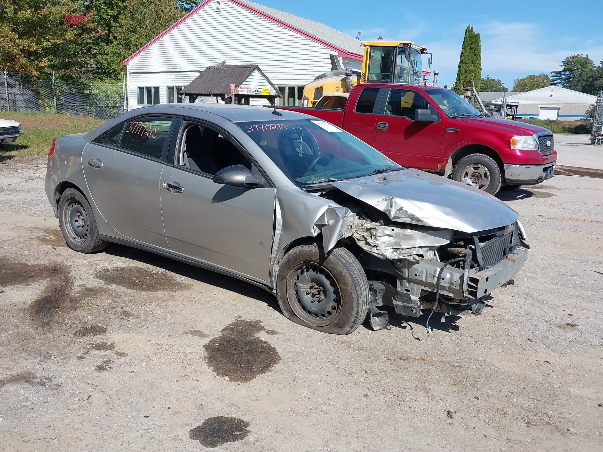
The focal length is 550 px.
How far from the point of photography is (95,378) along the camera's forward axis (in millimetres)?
3569

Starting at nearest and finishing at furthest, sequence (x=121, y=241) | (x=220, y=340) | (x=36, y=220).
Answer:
(x=220, y=340), (x=121, y=241), (x=36, y=220)

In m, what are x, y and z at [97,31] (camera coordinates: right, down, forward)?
(-16.44, -15.66, 44.18)

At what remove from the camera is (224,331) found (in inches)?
172

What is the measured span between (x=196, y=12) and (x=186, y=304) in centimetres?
3045

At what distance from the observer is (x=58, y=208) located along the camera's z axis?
20.4 ft

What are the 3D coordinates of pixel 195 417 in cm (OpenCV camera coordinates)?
(-63, 113, 320)

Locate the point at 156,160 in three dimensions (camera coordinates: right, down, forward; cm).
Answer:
(-137, -62, 517)

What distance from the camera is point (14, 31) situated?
30490mm

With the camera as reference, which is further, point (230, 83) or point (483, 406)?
point (230, 83)

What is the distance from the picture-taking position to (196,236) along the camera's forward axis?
16.0ft

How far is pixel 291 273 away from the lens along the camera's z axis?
437 cm

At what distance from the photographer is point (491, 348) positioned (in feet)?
14.1

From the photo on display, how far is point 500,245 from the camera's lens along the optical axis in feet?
14.7

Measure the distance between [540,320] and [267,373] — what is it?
8.62 ft

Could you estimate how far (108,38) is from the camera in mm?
45876

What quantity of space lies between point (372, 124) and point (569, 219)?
3.91 metres

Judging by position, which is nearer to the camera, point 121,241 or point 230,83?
point 121,241

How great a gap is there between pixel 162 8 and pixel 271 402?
41509mm

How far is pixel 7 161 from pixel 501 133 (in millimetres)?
11524

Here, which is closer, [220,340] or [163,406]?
[163,406]

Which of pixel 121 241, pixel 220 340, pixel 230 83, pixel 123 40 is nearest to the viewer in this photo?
pixel 220 340

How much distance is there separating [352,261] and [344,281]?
0.16 meters
